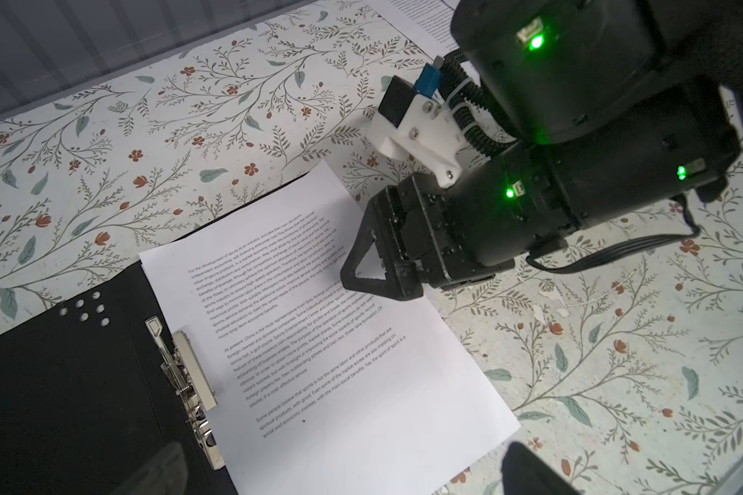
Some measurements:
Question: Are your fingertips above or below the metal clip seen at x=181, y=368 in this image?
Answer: below

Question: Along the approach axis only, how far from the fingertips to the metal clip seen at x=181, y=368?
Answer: 158 mm

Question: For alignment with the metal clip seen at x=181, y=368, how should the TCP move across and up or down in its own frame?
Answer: 138 mm left / 104 mm down

